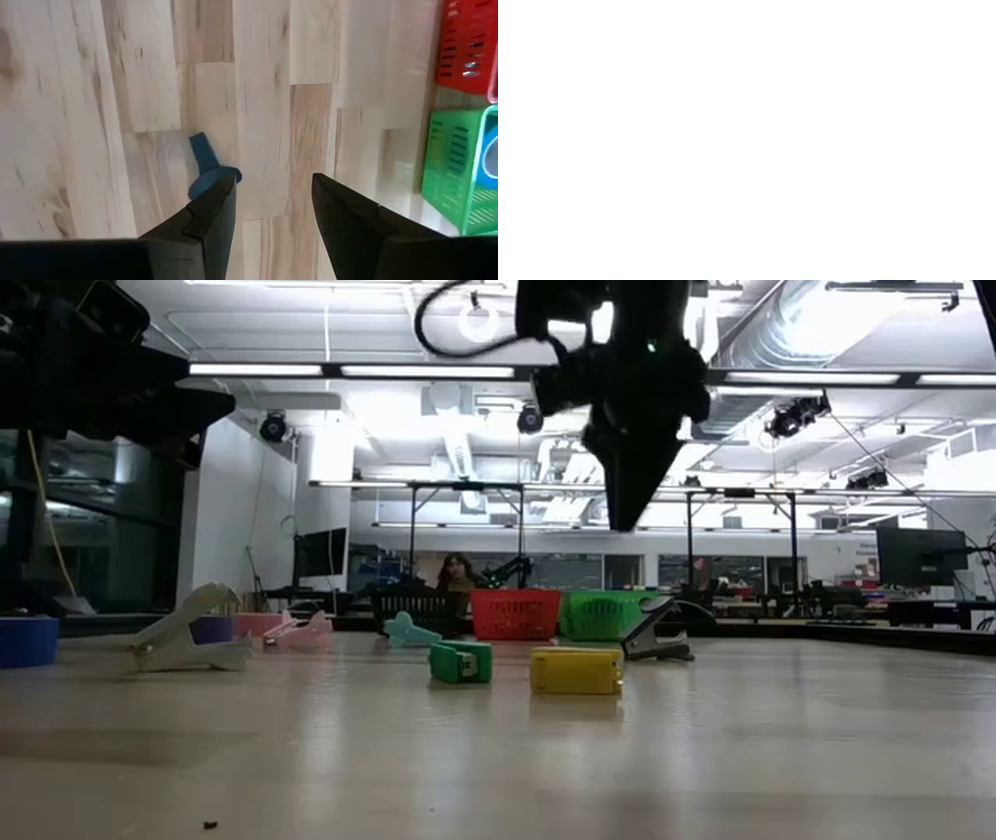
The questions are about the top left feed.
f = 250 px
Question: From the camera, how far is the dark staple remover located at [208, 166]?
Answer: About 178 millimetres

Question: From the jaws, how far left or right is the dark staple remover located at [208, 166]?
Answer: 42 millimetres to the left

